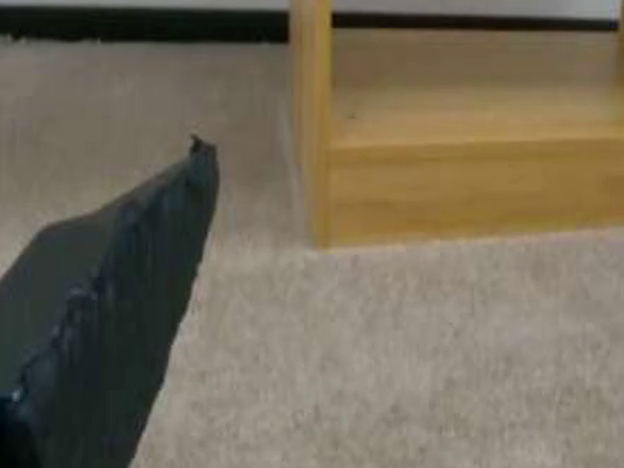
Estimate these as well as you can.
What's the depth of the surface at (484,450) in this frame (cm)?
Depth: 54.4 cm.
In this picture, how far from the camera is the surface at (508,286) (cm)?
It's about 71.9 cm away.
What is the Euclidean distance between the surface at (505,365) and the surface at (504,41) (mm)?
Around 573 mm, point to point.
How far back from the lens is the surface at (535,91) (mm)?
I'd say 899 mm.
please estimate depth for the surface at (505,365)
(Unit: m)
Its depth is about 0.621 m.
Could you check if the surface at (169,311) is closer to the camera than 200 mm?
yes
